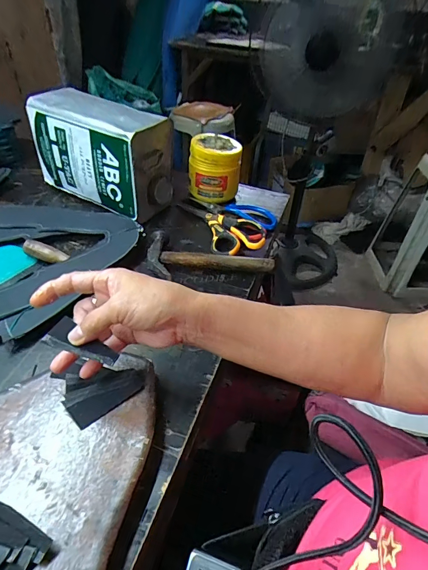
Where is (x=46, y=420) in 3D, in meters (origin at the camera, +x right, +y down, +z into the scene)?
(-0.157, 0.127, 0.346)

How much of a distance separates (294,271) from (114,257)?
119.3 centimetres

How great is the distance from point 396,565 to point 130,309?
0.783 ft

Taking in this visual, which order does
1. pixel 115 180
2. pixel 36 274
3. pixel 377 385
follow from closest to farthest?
pixel 377 385, pixel 36 274, pixel 115 180

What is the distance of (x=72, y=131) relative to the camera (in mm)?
594

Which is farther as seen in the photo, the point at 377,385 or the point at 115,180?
the point at 115,180

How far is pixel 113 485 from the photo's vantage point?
305 mm

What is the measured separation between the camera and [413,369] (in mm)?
306

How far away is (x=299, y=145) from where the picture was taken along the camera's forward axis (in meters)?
2.114

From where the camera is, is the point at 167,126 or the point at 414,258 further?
the point at 414,258

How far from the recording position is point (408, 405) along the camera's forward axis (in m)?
0.333

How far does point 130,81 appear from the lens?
222.4 centimetres

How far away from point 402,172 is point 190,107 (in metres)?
0.998

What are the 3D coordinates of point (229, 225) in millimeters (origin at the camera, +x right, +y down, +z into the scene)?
(26, -99, 614)

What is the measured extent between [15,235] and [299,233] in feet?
4.802

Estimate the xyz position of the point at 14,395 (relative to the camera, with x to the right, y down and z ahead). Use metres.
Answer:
(-0.196, 0.109, 0.362)

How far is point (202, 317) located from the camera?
12.80 inches

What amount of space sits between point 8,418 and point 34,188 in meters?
0.519

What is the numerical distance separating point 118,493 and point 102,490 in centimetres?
1.4

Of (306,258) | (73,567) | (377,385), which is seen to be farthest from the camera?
(306,258)

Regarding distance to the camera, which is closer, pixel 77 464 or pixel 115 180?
pixel 77 464

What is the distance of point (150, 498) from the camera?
0.316 meters

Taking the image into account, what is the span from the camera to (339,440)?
56.0cm
